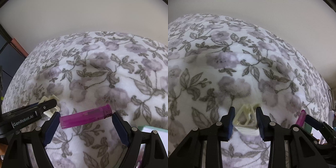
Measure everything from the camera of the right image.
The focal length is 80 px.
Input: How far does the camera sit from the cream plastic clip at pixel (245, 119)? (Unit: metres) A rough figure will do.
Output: 0.13
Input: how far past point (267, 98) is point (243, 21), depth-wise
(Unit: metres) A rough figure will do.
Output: 0.12
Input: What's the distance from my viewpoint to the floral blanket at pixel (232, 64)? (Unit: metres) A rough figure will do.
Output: 0.17
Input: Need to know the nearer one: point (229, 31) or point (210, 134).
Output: point (210, 134)
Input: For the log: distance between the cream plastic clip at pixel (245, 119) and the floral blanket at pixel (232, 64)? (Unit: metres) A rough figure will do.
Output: 0.12
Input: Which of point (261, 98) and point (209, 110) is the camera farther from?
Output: point (261, 98)
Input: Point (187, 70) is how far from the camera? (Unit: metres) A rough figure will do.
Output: 0.13
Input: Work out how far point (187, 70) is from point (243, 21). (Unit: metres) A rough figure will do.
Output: 0.33
